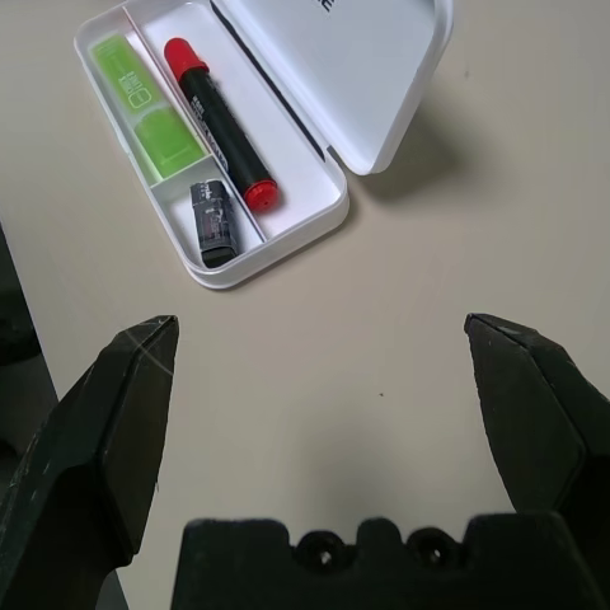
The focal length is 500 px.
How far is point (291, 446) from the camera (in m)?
0.212
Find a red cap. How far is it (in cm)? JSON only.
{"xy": [261, 197], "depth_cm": 24.3}
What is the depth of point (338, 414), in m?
0.214
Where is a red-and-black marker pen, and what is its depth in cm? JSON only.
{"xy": [233, 149], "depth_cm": 25.1}
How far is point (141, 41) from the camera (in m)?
0.315
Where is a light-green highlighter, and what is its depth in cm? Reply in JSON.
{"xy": [165, 136], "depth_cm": 26.4}
